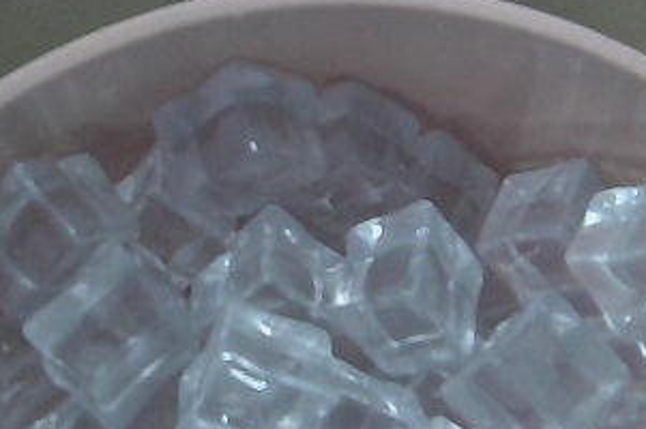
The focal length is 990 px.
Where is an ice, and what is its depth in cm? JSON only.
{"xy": [110, 337], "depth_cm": 18.4}
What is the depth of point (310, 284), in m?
0.188
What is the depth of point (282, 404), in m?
0.180
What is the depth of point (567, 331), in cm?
18.5
